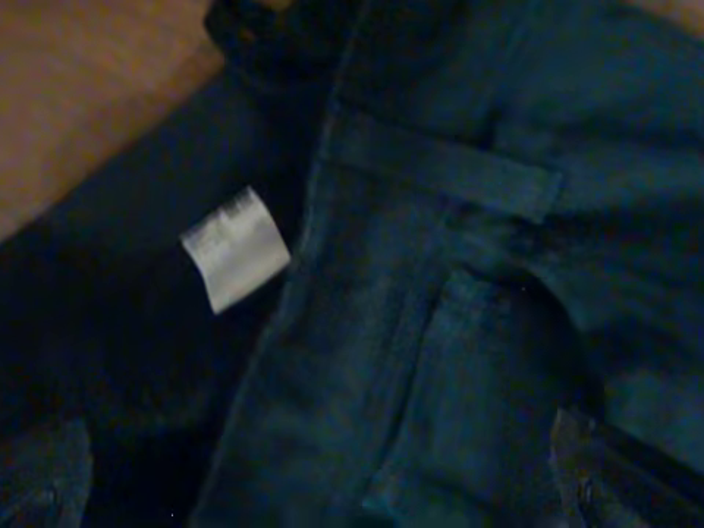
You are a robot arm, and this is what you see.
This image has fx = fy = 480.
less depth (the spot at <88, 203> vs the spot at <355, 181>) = spot at <355, 181>
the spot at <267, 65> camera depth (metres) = 0.173
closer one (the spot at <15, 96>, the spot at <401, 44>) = spot at <401, 44>
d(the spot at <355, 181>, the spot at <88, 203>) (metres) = 0.119
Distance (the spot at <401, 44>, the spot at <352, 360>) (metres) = 0.110
